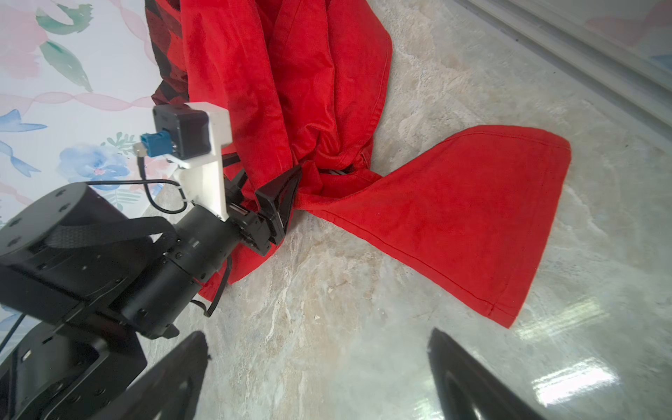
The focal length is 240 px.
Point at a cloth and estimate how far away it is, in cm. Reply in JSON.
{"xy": [454, 218], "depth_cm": 25.6}
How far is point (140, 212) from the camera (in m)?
0.768
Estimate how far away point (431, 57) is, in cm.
31.3
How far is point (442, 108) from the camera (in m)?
0.294
